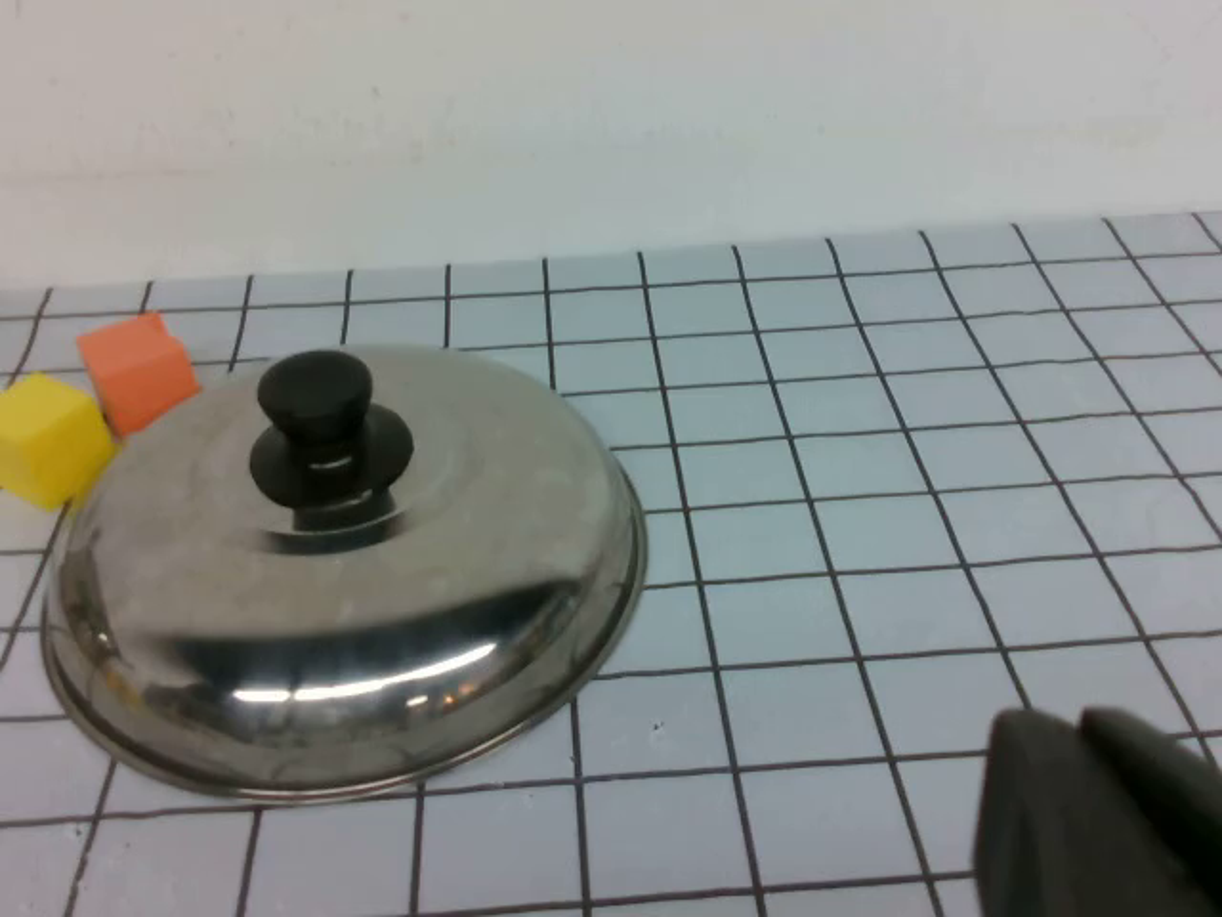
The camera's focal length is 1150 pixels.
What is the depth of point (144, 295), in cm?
57.3
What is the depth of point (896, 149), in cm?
56.9
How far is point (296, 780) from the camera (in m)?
0.353
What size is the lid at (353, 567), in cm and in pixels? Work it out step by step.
Actual size ≈ 21.1 cm
Endpoints: (54, 685), (615, 464)
Apparent size = √((615 − 54)² + (685 − 464)²) = 603 px
